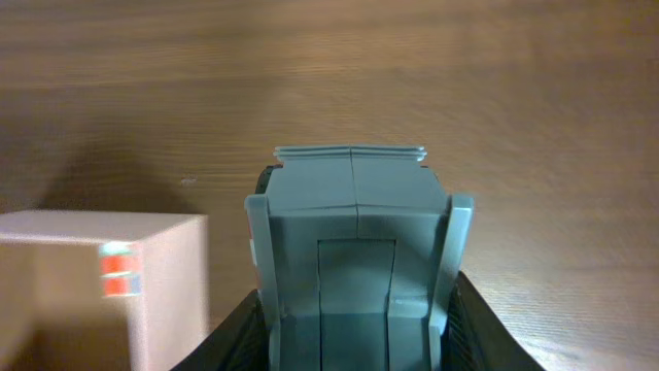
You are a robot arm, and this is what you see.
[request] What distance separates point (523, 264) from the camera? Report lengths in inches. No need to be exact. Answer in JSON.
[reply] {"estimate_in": 12}
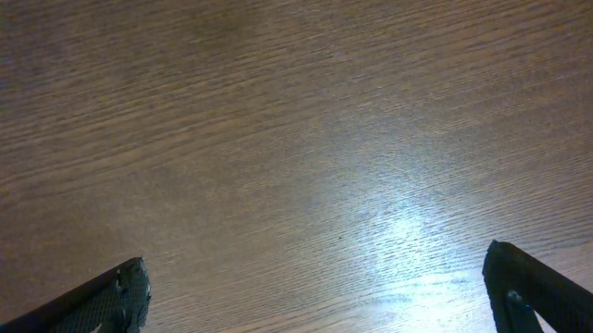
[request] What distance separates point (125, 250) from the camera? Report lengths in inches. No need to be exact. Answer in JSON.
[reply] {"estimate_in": 8}
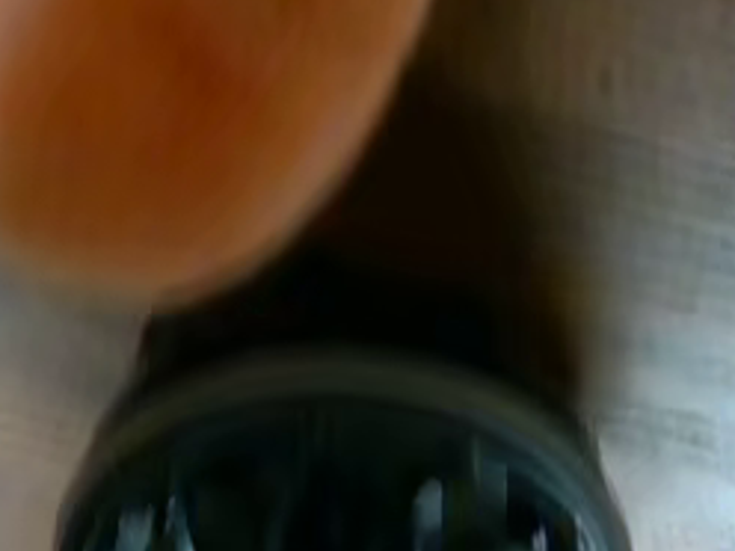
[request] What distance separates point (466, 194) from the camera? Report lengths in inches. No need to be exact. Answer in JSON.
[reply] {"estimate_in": 4}
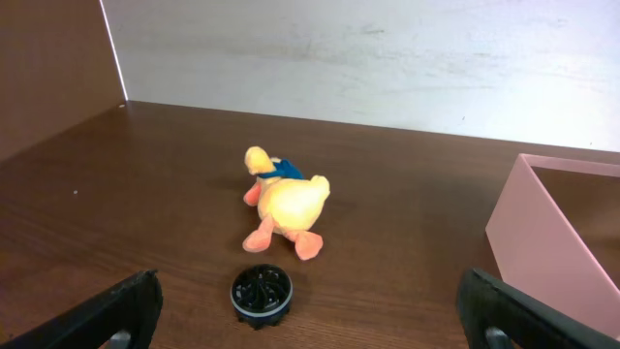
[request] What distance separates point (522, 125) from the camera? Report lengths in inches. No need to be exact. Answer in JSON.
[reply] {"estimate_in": 22}
